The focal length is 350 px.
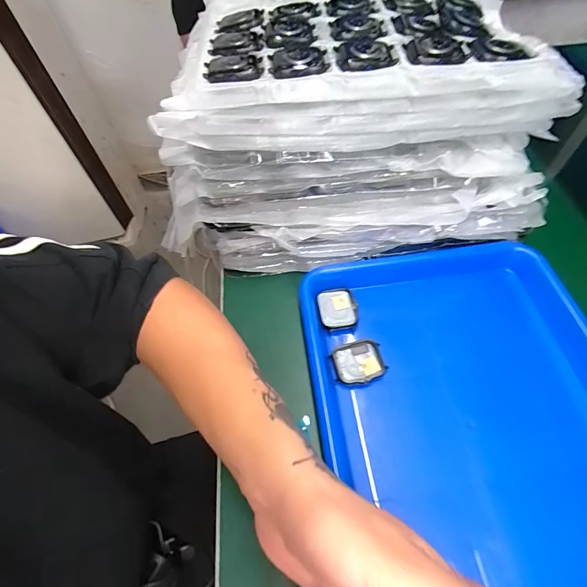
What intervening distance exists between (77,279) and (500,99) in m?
0.353

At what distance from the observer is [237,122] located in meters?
0.285

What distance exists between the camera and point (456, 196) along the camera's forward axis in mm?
331

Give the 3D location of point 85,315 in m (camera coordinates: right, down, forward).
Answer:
(-0.152, 0.016, 0.256)

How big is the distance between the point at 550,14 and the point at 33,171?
163.3cm

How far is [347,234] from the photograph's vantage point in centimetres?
36.0

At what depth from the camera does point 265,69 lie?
0.928 ft

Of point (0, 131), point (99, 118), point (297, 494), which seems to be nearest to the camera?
point (297, 494)

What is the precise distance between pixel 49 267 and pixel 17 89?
1026 millimetres

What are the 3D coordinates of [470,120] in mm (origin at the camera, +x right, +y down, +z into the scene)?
(146, -143, 288)

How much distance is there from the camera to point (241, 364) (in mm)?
246

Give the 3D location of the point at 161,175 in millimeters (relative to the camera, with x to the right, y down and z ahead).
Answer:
(-564, -506, 1471)

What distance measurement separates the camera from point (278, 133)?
0.291 m

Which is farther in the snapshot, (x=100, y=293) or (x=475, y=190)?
(x=475, y=190)

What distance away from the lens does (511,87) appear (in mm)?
262

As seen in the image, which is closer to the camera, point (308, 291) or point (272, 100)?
point (272, 100)

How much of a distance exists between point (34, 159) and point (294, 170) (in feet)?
3.693

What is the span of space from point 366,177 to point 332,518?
0.273 meters

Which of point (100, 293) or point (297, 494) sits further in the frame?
point (100, 293)

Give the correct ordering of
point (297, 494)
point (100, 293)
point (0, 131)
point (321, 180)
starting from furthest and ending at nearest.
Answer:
1. point (0, 131)
2. point (321, 180)
3. point (100, 293)
4. point (297, 494)

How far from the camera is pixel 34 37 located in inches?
38.65

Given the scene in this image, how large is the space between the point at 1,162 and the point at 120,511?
3.902ft

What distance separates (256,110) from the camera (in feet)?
0.908
